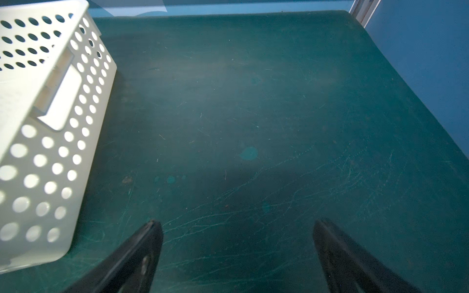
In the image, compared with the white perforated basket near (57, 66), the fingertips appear lower.
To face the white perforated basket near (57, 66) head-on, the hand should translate 16cm left and 8cm up.
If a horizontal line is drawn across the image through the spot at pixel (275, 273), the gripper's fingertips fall above it.
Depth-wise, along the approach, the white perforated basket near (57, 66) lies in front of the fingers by 9cm.
